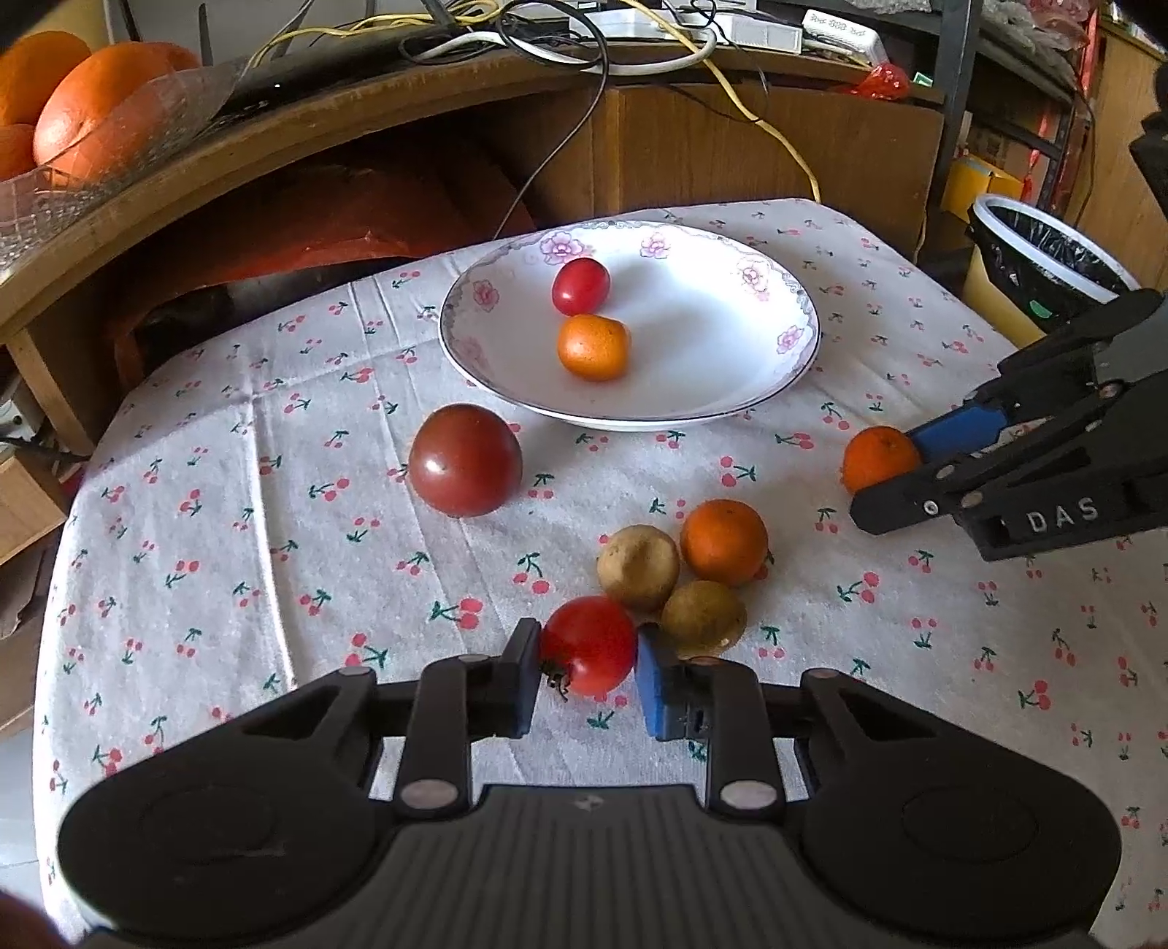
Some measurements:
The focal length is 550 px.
Horizontal move in the image needed to bring the cloth at pixel (220, 512) to the orange at pixel (725, 542): right.
Taking the cloth at pixel (220, 512) as reference, the big dark tomato at pixel (466, 460) appears on the right side in the photo.
